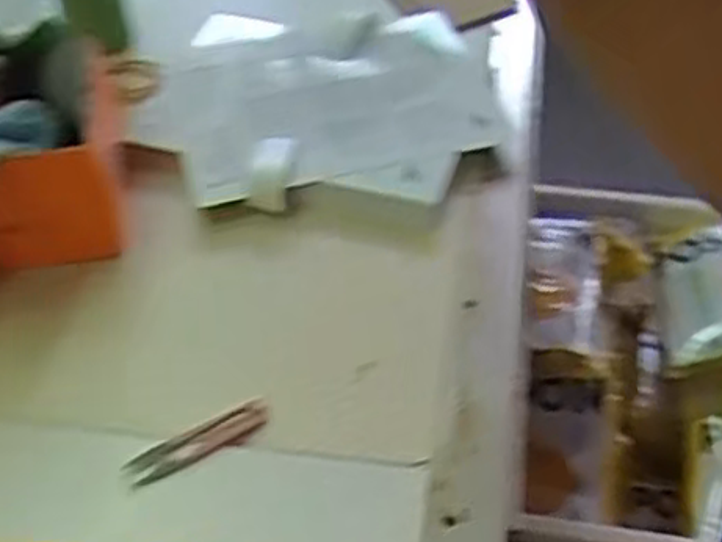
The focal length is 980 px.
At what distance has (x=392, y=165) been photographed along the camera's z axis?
890mm

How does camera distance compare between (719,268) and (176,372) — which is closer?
(176,372)

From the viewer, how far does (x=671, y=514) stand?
60.28 inches

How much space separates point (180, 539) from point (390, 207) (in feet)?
1.175

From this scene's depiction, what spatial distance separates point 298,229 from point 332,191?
0.186ft

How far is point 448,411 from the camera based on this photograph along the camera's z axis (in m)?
0.709

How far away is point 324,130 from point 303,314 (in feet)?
0.801

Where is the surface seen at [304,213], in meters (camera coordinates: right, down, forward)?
(-0.049, -0.050, 0.858)

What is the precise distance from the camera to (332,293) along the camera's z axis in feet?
2.587

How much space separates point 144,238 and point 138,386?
152mm

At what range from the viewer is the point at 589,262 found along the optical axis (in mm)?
1394

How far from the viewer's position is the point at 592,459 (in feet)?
4.086

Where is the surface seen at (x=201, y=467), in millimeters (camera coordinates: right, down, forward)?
(-110, 135, 667)

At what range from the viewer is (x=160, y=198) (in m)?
0.864

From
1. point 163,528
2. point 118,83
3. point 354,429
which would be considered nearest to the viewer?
point 163,528

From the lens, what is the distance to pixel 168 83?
39.98 inches

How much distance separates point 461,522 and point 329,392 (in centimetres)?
13.9

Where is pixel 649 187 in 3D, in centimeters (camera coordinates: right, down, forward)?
(47.0, -13.7, 161.6)

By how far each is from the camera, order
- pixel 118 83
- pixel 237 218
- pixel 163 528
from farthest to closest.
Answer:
1. pixel 118 83
2. pixel 237 218
3. pixel 163 528

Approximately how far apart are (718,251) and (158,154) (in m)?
0.967

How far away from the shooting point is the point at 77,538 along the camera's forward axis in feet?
2.051

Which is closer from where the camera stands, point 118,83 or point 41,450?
point 41,450

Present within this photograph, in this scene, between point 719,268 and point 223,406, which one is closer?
point 223,406
